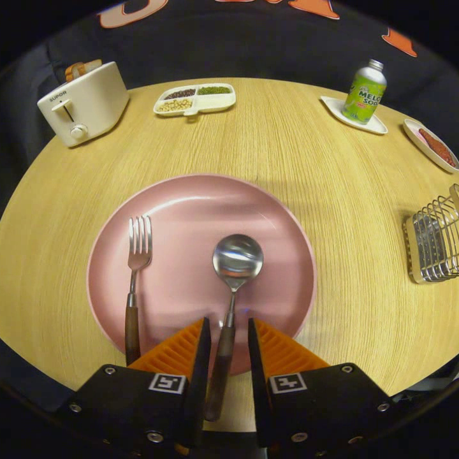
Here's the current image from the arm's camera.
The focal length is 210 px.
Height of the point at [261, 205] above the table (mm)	19
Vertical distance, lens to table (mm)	187
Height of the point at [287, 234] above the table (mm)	17
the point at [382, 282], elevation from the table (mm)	0
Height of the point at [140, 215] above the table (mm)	17
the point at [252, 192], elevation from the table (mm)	25
